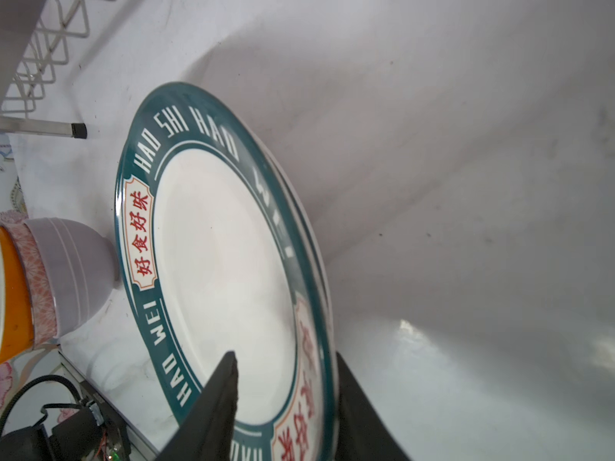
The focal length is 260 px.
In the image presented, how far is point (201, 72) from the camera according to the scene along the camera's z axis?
14.0 cm

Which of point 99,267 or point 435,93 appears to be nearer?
point 435,93

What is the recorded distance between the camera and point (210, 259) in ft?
0.50

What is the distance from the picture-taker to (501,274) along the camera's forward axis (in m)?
0.09

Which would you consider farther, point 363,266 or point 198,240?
point 198,240

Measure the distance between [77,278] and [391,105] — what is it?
0.28 metres

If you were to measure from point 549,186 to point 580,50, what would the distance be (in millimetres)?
32

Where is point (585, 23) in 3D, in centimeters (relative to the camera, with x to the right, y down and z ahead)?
(6.8, -4.8, 7.0)

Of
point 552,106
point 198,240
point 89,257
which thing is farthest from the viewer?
point 89,257

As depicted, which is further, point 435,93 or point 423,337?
point 423,337

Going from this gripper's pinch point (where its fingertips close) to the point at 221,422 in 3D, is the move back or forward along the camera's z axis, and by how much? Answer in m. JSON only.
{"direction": "back", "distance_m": 0.024}

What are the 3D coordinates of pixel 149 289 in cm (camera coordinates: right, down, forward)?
(-12.7, 4.4, 19.5)

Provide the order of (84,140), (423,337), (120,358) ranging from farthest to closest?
(120,358) → (84,140) → (423,337)

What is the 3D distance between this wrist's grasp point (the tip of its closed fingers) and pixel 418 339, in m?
0.06

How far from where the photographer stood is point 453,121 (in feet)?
0.28

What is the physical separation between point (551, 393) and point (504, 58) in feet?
0.32

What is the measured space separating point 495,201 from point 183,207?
0.15 metres

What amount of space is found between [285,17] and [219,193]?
8.0 centimetres

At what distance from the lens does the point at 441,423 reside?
0.375ft

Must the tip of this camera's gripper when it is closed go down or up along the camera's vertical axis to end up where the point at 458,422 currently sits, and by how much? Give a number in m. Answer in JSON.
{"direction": "down", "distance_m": 0.023}

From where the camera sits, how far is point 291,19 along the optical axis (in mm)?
105

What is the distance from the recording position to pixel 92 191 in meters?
0.28

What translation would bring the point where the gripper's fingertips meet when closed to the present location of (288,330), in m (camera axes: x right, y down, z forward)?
(0.002, 0.000, 0.033)

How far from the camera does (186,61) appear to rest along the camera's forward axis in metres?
0.14

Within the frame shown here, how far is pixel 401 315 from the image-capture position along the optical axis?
0.11 metres

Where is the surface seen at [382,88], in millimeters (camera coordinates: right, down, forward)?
(26, -48, 94)

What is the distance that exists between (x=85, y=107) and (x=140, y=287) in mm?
196
